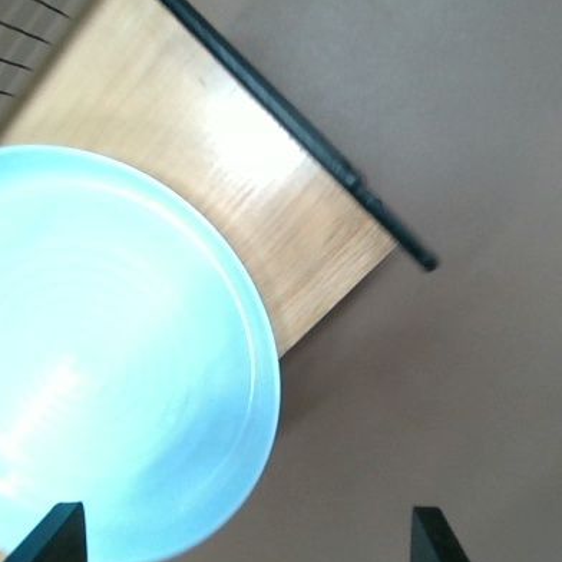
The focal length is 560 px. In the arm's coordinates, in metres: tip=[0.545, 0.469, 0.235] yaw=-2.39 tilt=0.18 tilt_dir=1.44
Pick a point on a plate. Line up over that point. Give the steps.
Plate: at (62, 339)
Going straight down, the gripper lands at: (319, 323)
Offset right in the image ≈ -0.106 m
Offset up in the image ≈ 0.030 m, ignoring height (the point only appears below the landing spot because of the viewpoint)
Image right, in the arm's axes = (cos(yaw), sin(yaw)) = (cos(-2.39), sin(-2.39)) = (-0.731, -0.683)
Image up, in the arm's axes = (-sin(yaw), cos(yaw)) = (0.683, -0.731)
Move = offset right × image right + offset up × image up = -0.106 × (-0.731, -0.683) + 0.030 × (0.683, -0.731) = (0.098, 0.050) m
New position = tip + move = (0.545, 0.469) + (0.098, 0.050) = (0.643, 0.519) m
Distance to move = √(0.098² + 0.050²) = 0.110 m
Lined up before moving (within 0.02 m)? 0.110 ≥ 0.02, so no
